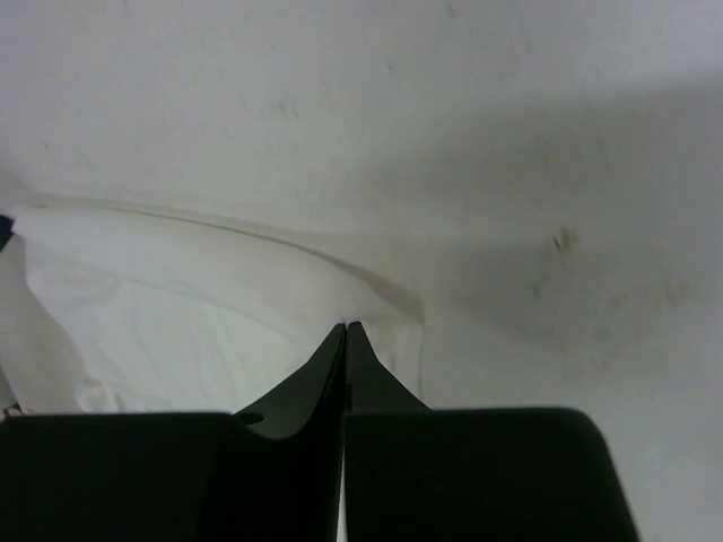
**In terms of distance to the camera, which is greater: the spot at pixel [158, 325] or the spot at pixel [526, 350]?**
The spot at pixel [158, 325]

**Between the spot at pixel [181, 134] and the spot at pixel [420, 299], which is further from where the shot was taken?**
The spot at pixel [181, 134]

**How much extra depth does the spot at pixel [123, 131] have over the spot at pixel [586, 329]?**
10.5 centimeters

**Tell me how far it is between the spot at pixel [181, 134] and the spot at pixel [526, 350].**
18.5 centimeters

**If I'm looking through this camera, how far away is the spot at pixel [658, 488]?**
14.4 centimeters

